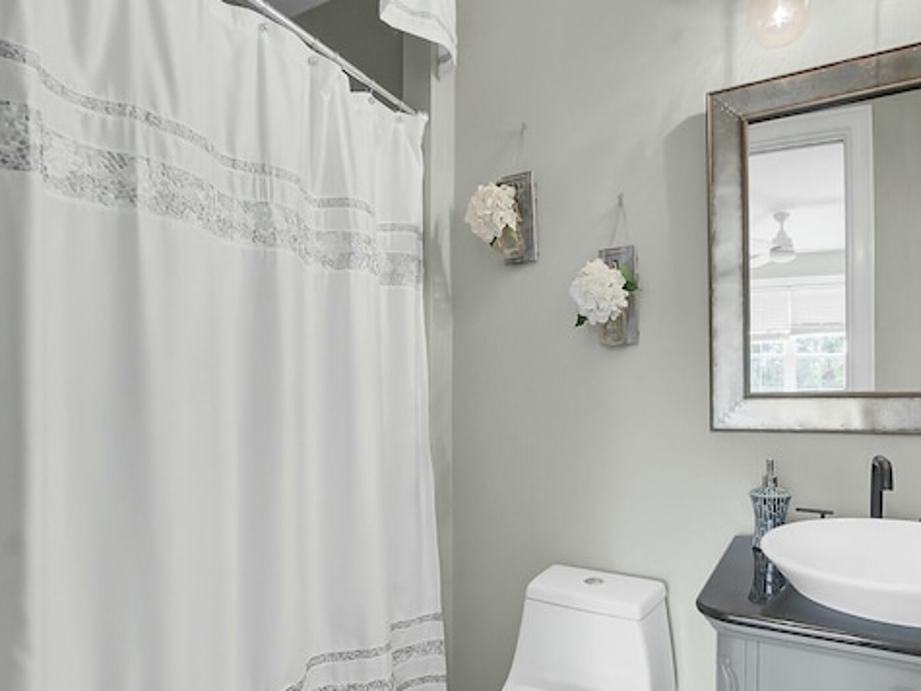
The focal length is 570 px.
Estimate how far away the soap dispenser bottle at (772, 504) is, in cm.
136.3
